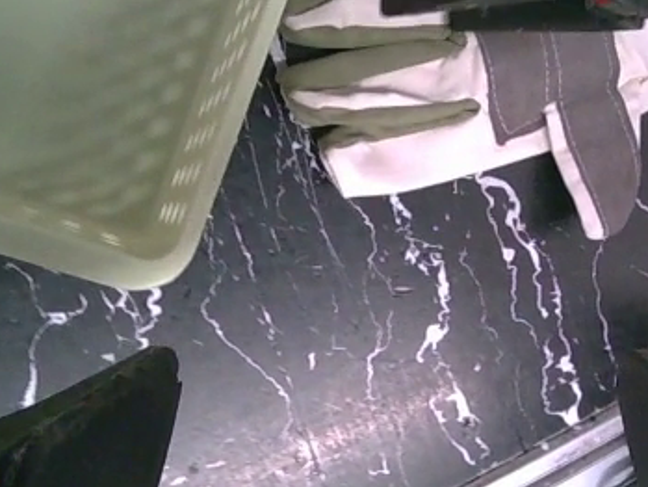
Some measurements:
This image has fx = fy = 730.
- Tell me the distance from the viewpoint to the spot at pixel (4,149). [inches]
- 11.6 in.
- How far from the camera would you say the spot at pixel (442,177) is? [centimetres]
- 34.4 cm.
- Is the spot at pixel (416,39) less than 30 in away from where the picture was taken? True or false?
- True.
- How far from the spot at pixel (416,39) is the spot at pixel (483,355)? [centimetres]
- 15.8 cm.
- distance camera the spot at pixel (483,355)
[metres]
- 0.363 m.
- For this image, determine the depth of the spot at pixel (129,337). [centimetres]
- 31.4 cm.
